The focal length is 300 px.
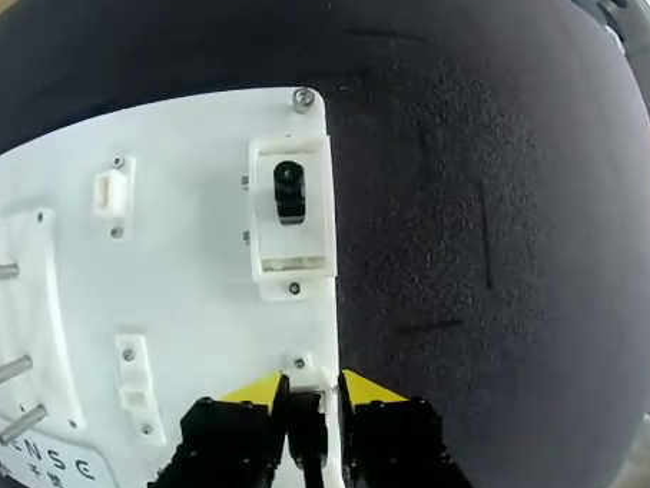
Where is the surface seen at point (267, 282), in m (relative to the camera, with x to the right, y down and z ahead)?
(-0.023, 0.015, 0.118)

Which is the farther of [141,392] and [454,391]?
[454,391]

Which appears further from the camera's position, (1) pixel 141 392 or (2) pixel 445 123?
(2) pixel 445 123

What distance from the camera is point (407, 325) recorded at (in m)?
0.136

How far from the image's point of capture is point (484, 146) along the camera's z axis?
0.145m

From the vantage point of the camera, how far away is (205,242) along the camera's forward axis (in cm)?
11.8

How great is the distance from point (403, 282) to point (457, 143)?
0.259ft

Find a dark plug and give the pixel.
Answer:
(307, 451)

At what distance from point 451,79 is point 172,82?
0.494ft

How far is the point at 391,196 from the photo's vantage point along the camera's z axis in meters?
0.137

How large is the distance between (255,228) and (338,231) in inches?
1.72

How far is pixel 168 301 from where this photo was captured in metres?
0.115

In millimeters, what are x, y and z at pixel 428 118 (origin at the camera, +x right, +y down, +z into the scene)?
(53, -66, 141)

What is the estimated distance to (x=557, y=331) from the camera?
151 mm

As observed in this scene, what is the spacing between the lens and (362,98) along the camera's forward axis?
137 mm

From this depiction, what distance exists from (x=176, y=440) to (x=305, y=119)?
162 mm

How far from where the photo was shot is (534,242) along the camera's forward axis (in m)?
0.148

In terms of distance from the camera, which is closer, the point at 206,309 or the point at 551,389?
the point at 206,309
